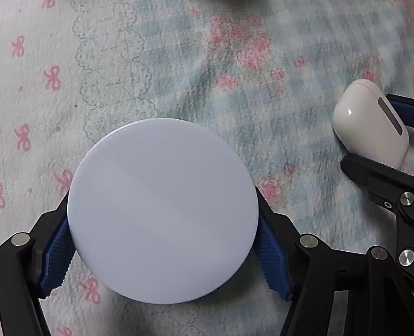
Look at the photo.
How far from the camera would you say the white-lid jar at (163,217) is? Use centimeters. 7.5 cm
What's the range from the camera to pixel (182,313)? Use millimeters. 109 mm
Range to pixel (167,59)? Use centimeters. 11.8 cm
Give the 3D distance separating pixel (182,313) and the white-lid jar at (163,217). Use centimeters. 6.4 cm
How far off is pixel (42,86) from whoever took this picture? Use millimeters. 109 mm
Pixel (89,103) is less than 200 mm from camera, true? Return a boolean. true
